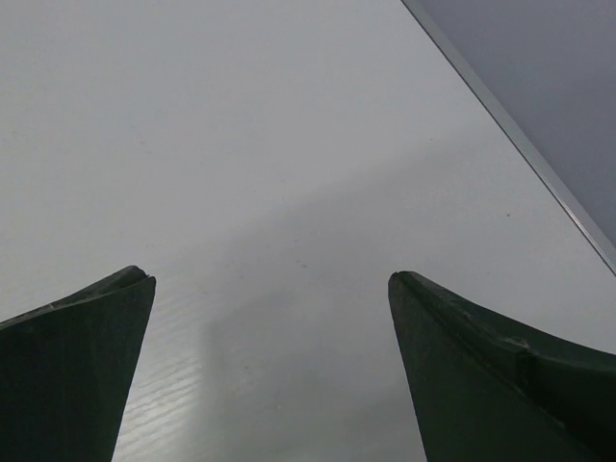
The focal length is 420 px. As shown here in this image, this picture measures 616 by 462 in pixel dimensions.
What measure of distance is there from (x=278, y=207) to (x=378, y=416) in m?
0.120

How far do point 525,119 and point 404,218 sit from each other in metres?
0.106

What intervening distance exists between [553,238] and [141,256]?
23.1 cm

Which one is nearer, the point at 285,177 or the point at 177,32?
the point at 285,177

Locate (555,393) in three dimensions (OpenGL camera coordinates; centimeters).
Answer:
(3.7, -2.4, -6.5)

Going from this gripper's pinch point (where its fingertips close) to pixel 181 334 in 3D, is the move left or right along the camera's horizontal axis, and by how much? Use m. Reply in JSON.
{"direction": "left", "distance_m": 0.051}

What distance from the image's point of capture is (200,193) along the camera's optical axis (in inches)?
9.48

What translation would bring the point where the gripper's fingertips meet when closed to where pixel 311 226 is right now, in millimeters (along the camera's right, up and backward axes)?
(16, 20, -88)

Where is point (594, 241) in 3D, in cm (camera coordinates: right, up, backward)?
(16.1, -0.6, -24.5)

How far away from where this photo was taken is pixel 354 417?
199mm

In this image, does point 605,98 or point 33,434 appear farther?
point 605,98

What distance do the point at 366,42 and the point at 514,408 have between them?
0.274 metres

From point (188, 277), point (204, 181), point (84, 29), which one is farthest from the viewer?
point (84, 29)

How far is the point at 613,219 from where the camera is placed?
9.69 inches

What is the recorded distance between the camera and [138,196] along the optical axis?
238 millimetres

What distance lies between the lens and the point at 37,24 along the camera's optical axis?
0.949 feet

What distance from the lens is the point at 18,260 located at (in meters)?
0.219

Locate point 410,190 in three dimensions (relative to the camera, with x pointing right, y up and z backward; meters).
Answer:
(0.060, 0.024, -0.249)

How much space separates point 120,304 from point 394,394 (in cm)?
14.2

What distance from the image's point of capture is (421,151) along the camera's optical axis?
26.1 centimetres

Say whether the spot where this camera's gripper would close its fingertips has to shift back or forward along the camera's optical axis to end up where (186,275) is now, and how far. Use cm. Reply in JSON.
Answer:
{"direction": "forward", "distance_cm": 7.2}

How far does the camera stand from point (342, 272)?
0.227m

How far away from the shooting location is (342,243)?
23.4 centimetres

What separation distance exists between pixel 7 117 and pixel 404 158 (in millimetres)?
258

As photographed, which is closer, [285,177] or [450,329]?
[450,329]

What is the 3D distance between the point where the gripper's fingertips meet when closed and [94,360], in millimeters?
64

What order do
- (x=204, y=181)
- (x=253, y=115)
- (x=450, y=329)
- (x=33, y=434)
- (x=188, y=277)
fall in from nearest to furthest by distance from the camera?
(x=33, y=434)
(x=450, y=329)
(x=188, y=277)
(x=204, y=181)
(x=253, y=115)
